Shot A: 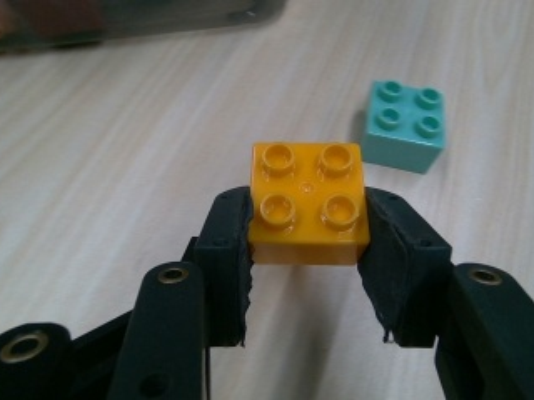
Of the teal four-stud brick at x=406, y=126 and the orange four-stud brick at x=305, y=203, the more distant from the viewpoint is the teal four-stud brick.
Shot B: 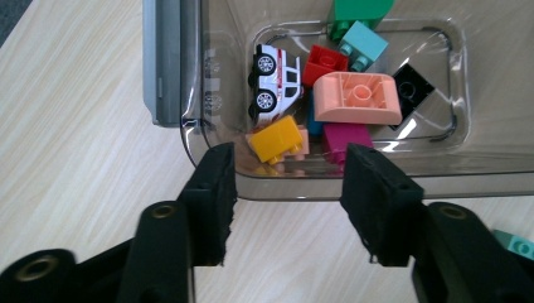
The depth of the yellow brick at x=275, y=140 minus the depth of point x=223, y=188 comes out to 12.3 centimetres.
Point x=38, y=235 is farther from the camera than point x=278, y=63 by 4.4 centimetres.
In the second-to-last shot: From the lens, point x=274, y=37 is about 20.2 centimetres away.
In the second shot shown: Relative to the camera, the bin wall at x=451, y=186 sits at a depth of 11.7 centimetres.
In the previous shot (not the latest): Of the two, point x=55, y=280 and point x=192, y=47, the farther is point x=192, y=47.
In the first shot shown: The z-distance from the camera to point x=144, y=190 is 15.2 centimetres.
